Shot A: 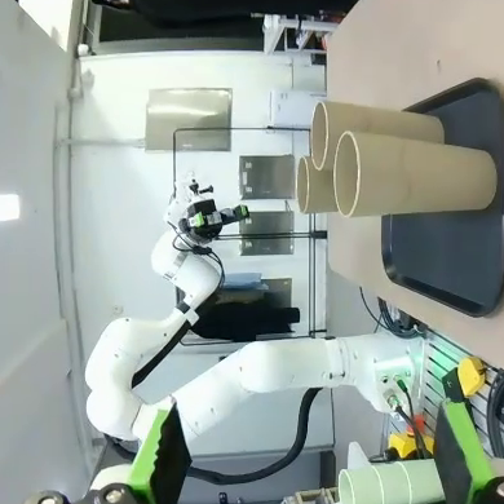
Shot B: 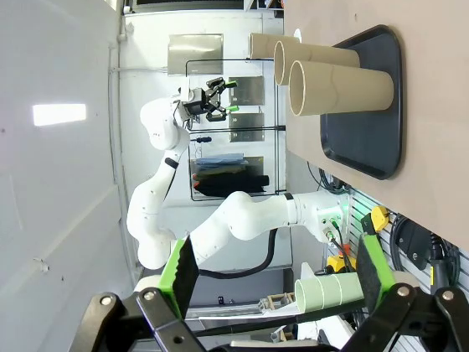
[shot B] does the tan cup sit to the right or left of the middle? right
